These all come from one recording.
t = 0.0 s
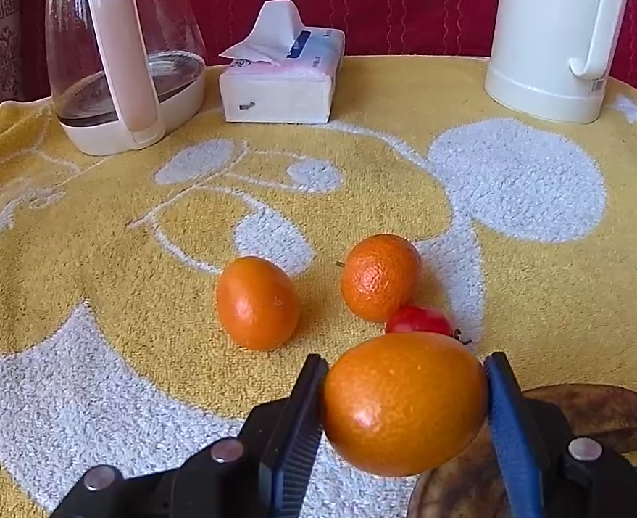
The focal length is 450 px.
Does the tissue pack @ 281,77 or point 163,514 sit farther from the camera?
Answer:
The tissue pack @ 281,77
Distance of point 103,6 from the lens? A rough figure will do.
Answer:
Approximately 23 centimetres
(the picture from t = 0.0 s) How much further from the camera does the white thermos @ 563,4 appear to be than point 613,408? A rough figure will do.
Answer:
Approximately 15 centimetres
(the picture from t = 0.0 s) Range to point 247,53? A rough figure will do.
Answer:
Approximately 34 centimetres
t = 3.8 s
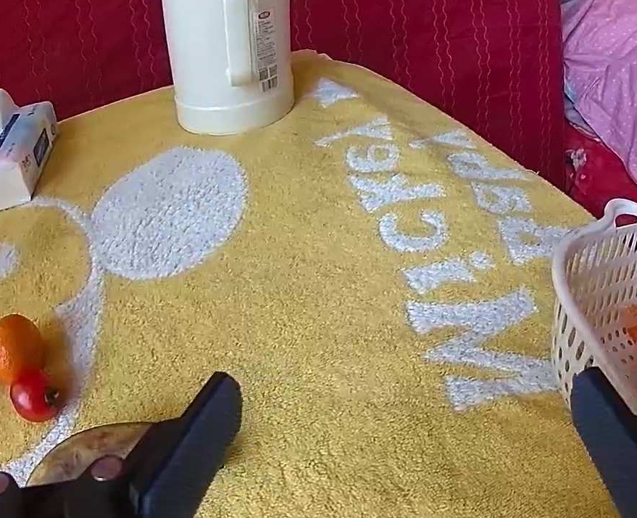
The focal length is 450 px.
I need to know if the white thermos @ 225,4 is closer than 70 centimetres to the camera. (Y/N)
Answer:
Y
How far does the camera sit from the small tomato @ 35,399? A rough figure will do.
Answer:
Approximately 19 centimetres
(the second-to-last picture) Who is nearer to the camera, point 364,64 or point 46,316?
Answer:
Point 46,316
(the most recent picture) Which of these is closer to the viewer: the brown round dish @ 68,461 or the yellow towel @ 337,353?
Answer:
The brown round dish
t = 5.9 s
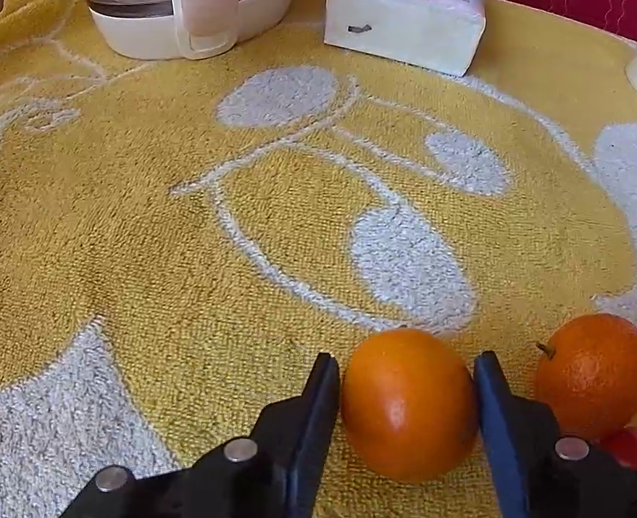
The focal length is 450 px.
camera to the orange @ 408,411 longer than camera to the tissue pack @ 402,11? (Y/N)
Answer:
N
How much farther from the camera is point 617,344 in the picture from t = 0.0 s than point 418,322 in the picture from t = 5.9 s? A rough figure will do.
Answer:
3 centimetres
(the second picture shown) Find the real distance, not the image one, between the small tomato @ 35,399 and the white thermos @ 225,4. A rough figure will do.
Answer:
Approximately 29 centimetres
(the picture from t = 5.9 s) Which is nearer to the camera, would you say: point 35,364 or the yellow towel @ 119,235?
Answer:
Point 35,364
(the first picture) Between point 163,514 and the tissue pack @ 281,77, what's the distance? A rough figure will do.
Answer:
Approximately 32 centimetres
